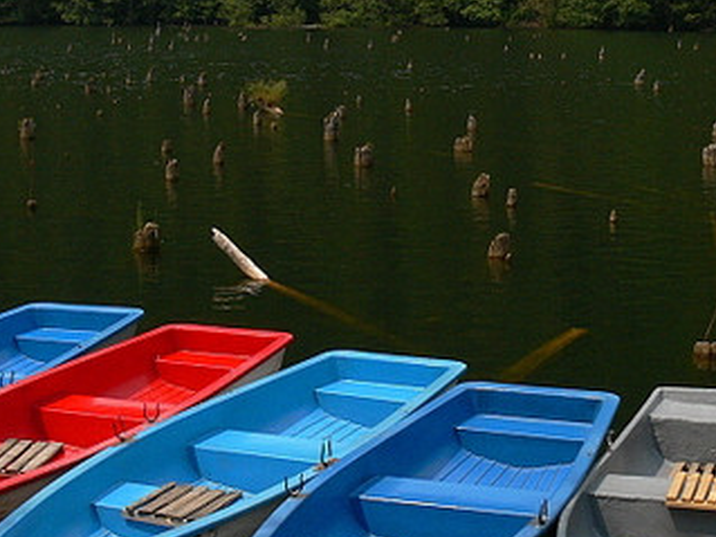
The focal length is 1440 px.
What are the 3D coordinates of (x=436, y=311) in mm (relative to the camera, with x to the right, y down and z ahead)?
(1185, 637, 21692)

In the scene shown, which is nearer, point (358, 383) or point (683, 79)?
point (358, 383)

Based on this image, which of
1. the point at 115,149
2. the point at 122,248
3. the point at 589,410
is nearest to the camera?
the point at 589,410

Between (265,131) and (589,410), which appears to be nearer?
(589,410)

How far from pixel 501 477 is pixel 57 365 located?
5.02 m

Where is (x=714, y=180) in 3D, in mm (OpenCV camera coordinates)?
(8334, -2035, 33174)

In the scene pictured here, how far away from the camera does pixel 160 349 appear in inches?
640

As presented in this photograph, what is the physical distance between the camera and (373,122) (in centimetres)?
4535

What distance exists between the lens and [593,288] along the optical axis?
2274 cm

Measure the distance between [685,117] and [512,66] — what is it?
22.1 metres

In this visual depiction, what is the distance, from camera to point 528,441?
1326 cm

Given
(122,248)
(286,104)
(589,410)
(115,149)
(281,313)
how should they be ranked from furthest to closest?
(286,104)
(115,149)
(122,248)
(281,313)
(589,410)

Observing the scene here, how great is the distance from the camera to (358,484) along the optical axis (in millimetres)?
11702

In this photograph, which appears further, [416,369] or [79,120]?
[79,120]

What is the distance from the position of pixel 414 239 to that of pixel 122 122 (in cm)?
2097

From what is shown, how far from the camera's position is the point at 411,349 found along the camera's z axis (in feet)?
64.4

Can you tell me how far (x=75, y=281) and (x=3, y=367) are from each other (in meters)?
7.08

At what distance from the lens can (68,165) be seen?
36734 millimetres

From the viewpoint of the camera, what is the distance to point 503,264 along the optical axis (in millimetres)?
24230

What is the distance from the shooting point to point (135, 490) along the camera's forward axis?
478 inches

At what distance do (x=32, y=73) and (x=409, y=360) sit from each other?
5343 cm

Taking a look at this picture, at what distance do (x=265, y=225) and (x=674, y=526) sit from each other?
18196mm

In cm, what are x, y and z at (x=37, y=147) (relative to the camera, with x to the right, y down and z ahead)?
(-883, -335, 3992)
